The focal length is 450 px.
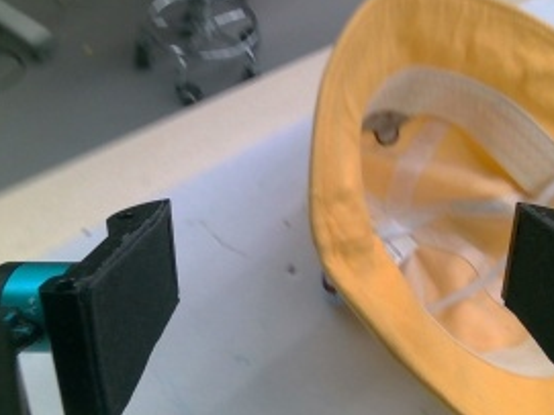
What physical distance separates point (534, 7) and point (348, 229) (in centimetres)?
46.6

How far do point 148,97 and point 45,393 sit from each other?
1.150 m

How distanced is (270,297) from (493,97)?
0.564ft

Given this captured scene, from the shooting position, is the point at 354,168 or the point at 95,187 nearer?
the point at 354,168

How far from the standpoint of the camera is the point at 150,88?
1.281 meters

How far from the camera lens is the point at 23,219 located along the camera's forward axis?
28.9cm

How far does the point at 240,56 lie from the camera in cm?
131.7

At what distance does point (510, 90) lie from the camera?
0.811ft

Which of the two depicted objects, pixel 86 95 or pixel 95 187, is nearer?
pixel 95 187

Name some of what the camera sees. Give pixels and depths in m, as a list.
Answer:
- hat (487,152): 0.264 m

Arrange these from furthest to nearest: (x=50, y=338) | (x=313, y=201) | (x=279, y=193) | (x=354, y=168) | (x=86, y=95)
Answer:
(x=86, y=95), (x=279, y=193), (x=354, y=168), (x=313, y=201), (x=50, y=338)

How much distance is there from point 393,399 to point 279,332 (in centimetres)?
6.8

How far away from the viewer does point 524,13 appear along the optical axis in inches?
9.42

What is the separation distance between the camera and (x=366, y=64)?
199 mm

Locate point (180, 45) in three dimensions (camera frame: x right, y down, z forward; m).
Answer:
(-0.285, -0.482, 1.332)

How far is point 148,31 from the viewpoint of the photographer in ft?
4.220

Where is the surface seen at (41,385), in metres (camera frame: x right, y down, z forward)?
(-0.111, 0.084, 0.215)

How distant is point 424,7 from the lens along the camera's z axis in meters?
0.214
